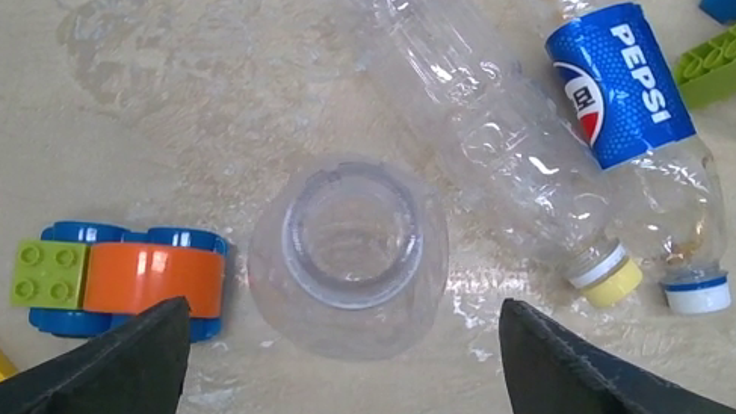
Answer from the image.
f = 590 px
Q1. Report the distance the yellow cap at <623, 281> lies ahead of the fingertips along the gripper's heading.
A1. 8.3 centimetres

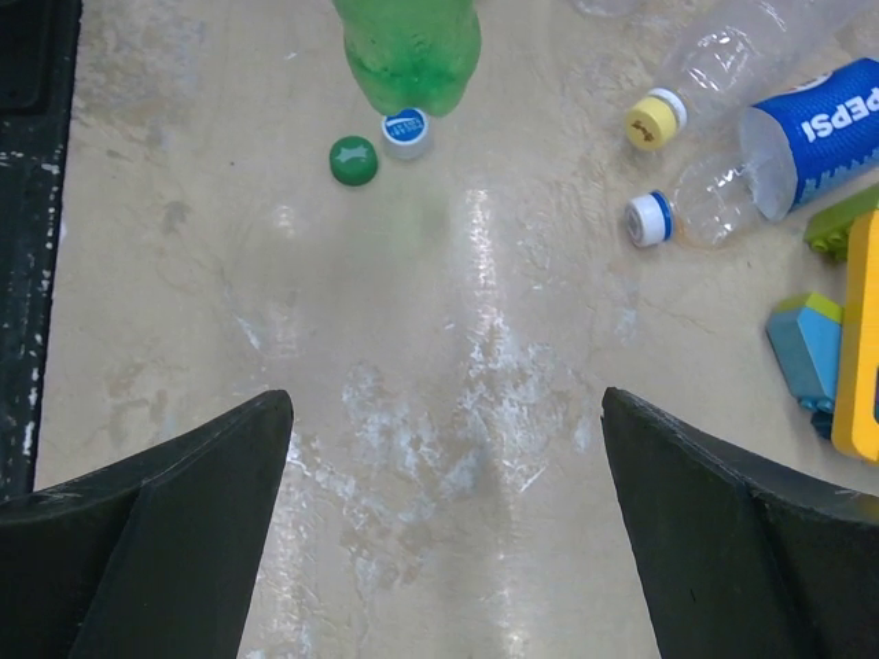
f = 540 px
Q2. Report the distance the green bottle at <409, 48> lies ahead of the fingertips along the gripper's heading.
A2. 13.6 centimetres

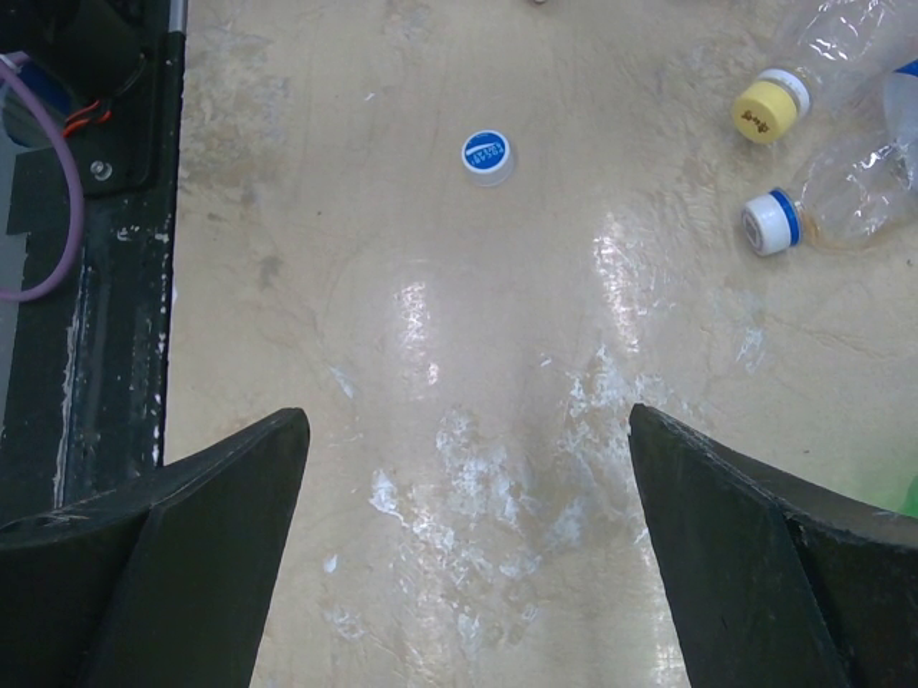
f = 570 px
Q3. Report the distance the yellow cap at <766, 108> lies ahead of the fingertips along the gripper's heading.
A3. 18.7 centimetres

